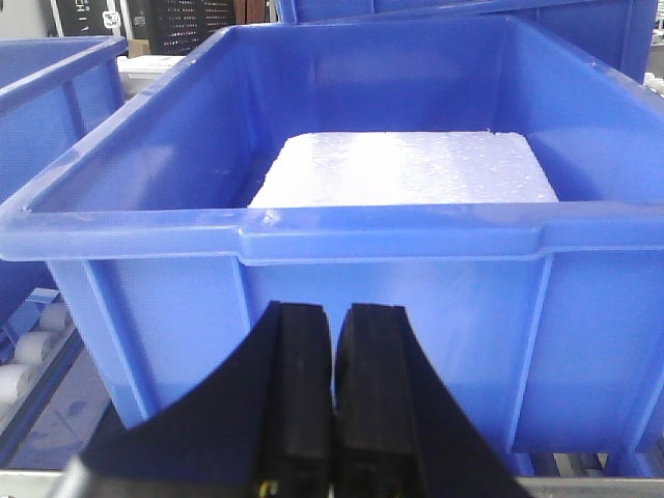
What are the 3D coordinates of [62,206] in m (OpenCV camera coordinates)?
(-0.130, -0.011, 0.264)

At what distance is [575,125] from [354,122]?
303 millimetres

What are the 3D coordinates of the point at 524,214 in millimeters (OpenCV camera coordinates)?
(82, -5, 207)

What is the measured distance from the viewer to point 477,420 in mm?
290

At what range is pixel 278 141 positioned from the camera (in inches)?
26.59

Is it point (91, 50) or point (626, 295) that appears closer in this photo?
point (626, 295)

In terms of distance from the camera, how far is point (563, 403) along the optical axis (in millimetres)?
279

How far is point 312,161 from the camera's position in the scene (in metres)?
0.486

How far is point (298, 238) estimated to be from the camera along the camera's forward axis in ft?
0.675

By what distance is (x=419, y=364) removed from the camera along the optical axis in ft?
0.312

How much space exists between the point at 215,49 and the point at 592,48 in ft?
1.484

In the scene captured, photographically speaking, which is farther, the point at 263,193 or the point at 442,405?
the point at 263,193

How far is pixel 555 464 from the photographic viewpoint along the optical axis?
0.958 feet

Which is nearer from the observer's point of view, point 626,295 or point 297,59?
point 626,295

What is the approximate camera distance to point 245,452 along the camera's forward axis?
0.064m

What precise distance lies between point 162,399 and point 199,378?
0.088ft

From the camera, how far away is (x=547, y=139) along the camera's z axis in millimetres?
462

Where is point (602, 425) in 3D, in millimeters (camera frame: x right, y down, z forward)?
(156, 109, 286)

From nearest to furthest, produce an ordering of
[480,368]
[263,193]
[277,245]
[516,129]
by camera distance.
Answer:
[277,245] < [480,368] < [263,193] < [516,129]

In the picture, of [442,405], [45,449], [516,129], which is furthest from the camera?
[516,129]

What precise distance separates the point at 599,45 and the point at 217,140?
48.2 cm

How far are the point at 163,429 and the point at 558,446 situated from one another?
29.2cm
